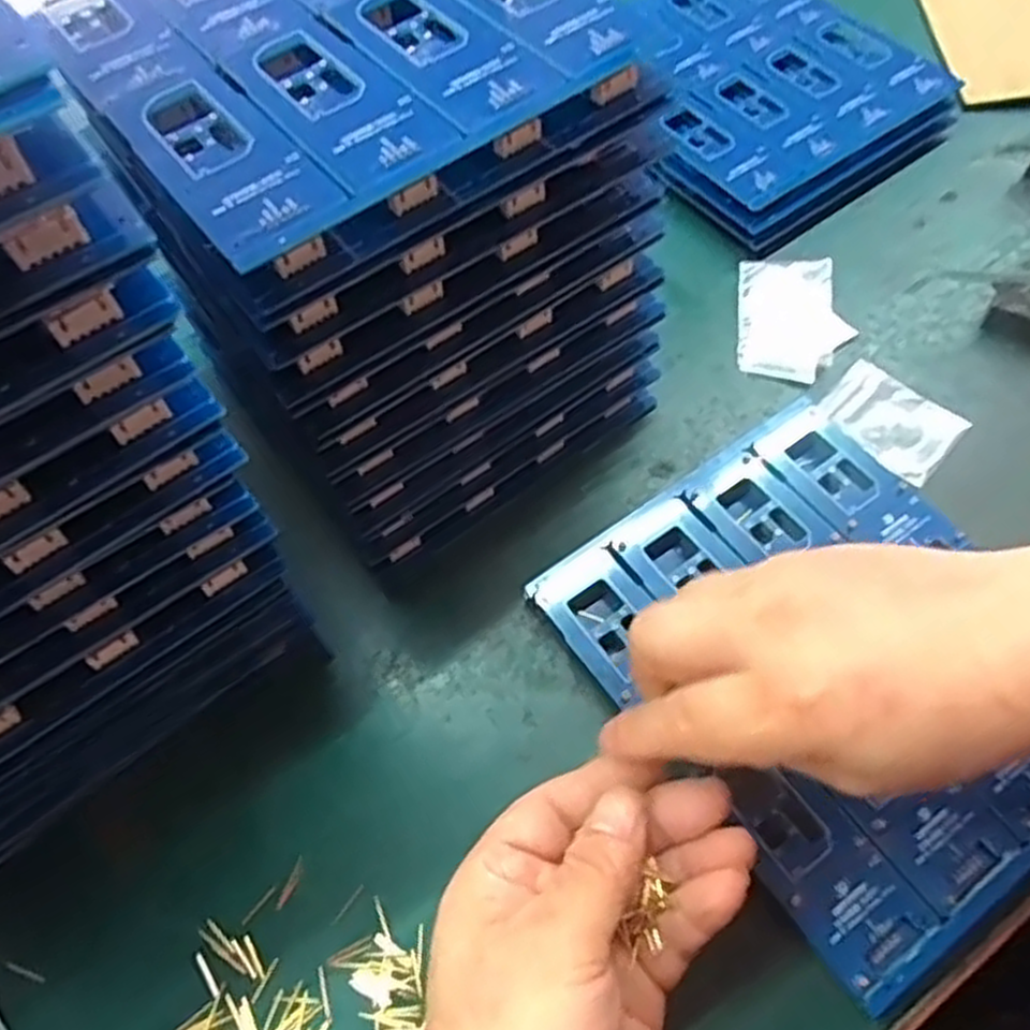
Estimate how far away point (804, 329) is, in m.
0.423
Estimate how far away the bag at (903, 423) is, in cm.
40.6
